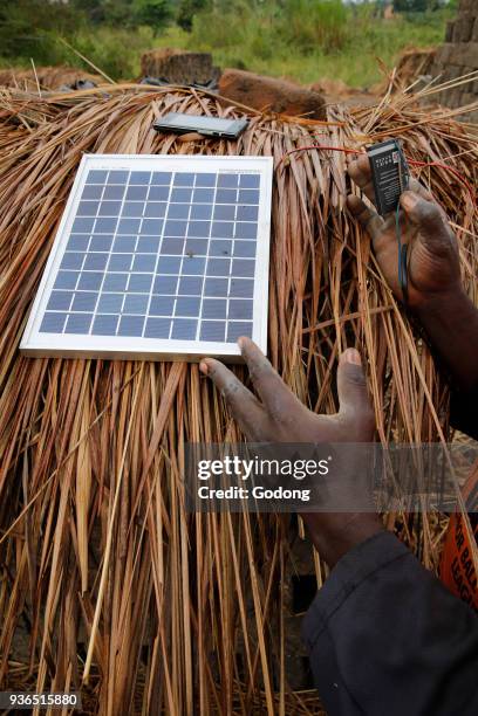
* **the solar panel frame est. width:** 0.33 m.
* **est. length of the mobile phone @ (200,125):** 0.14 m.
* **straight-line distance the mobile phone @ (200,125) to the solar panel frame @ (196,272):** 0.30 m.
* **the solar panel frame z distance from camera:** 1.16 m.
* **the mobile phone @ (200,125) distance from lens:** 1.33 m.
